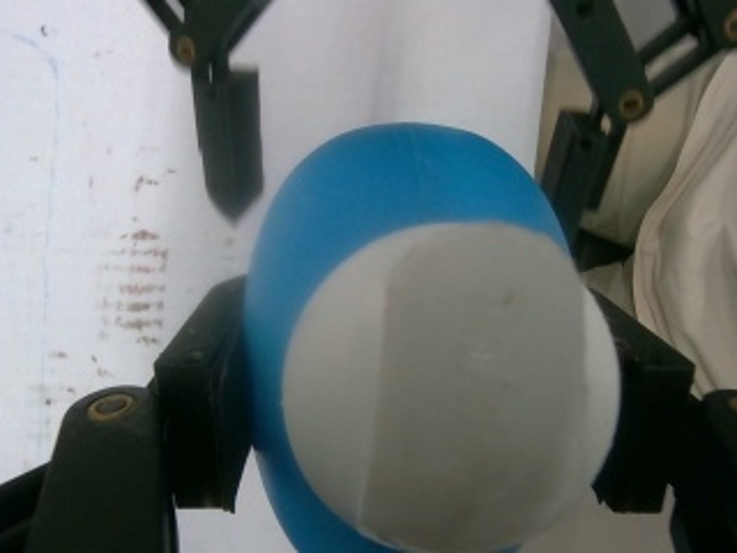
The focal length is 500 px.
How far into the scene is pixel 365,293, counting from the camera?
A) 34 millimetres B) 19 millimetres C) 11 millimetres D) 61 millimetres
D)
Which is farther out, pixel 33,132 or pixel 473,498?
A) pixel 33,132 B) pixel 473,498
A)
Work out how far pixel 473,498 is from the rounded white cap @ 450,381.
15 millimetres
I'd like the distance from the camera to the rounded white cap @ 450,381.
A) 35 millimetres B) 59 millimetres
B)
From the camera, how far is pixel 226,236?
A) 195 millimetres B) 311 millimetres C) 497 millimetres
B)
